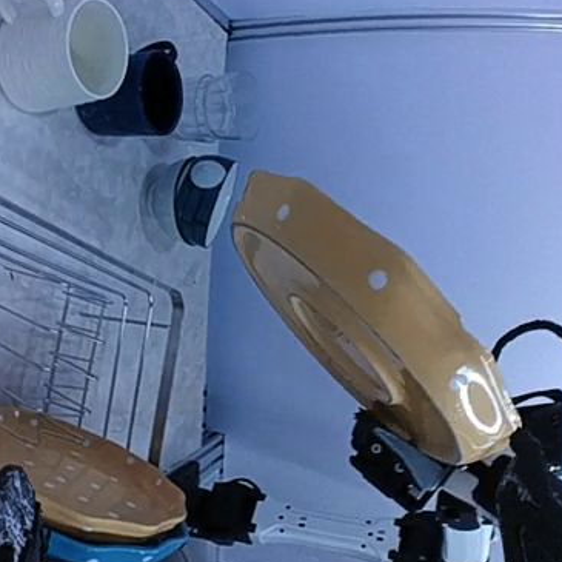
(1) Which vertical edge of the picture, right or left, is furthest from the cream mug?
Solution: right
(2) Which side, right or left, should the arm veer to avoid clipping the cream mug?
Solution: right
